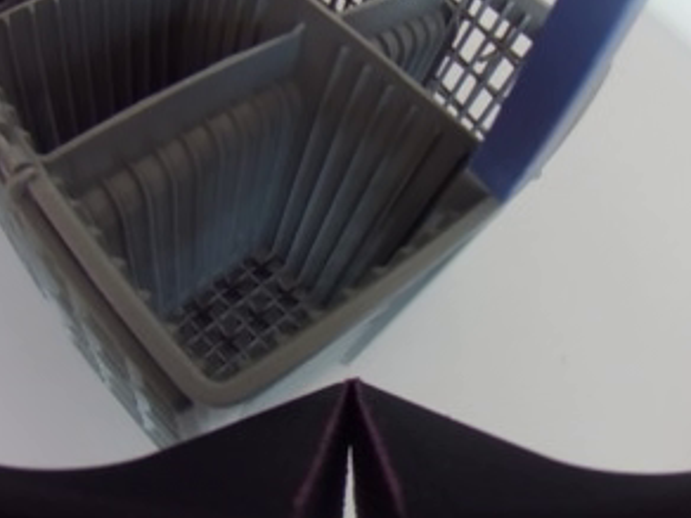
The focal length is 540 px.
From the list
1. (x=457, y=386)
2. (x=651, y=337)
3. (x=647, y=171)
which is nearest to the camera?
(x=457, y=386)

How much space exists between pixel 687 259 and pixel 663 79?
0.644ft

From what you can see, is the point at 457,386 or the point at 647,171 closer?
the point at 457,386

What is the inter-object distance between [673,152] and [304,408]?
37.5 centimetres

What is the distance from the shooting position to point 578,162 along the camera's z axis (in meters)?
0.299

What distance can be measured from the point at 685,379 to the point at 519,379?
4.45 inches

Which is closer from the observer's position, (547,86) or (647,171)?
(547,86)

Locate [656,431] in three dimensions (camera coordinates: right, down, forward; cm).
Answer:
(15.4, 8.7, 22.6)

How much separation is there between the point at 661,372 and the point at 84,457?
0.269m

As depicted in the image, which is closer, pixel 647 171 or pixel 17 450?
pixel 17 450

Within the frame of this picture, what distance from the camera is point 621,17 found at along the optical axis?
0.072 meters

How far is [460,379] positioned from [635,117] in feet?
0.857

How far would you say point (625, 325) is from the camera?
251 millimetres

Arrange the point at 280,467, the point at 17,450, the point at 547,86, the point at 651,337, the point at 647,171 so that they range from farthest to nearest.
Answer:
the point at 647,171 → the point at 651,337 → the point at 17,450 → the point at 547,86 → the point at 280,467

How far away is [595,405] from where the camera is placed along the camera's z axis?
0.735 ft

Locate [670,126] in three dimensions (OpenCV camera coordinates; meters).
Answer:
(0.254, -0.103, 0.357)

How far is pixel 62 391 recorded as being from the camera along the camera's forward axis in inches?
6.69

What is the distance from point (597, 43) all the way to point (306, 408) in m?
0.075

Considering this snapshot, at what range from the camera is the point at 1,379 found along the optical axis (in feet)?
0.539

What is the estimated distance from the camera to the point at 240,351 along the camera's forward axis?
181mm

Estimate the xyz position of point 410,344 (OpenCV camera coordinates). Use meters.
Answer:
(0.026, 0.035, 0.215)

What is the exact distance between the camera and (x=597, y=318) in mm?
248

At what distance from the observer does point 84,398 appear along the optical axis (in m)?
0.171
